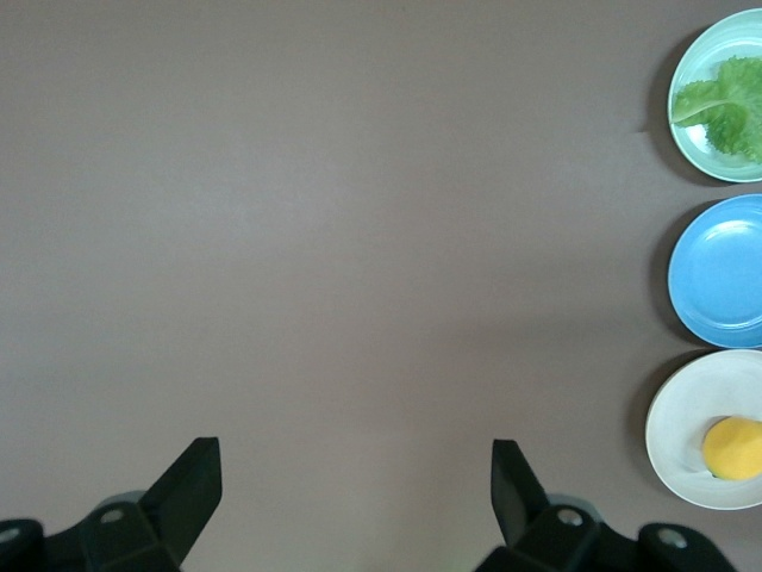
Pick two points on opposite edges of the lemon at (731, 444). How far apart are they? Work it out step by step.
True size ≈ 7.8 cm
Opposite edges: (731, 417), (731, 479)
Size in pixels = 479 − 417 = 62 px
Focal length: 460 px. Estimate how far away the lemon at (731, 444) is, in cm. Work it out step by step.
Distance = focal length × true size ÷ size in pixels = 460 × 7.8 ÷ 62 = 57.9 cm
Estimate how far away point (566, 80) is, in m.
0.580
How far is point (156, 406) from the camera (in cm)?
66.1
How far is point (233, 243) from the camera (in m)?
0.624
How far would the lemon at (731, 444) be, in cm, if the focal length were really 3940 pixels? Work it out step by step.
Distance = focal length × true size ÷ size in pixels = 3940 × 7.8 ÷ 62 = 495.7 cm
